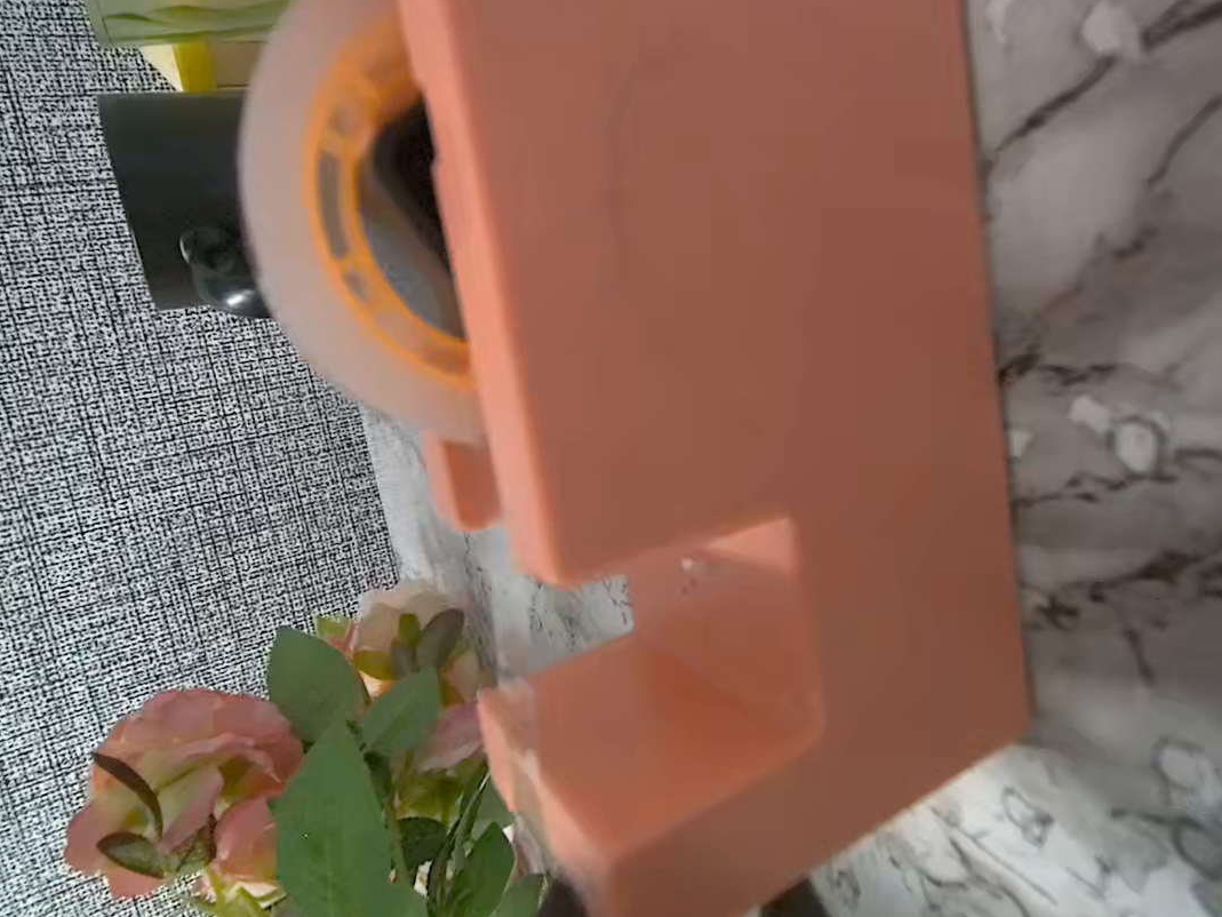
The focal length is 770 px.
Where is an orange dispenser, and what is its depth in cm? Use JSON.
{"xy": [707, 393], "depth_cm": 6.8}
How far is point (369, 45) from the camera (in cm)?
6.4
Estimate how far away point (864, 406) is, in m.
0.078
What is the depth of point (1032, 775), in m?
0.102
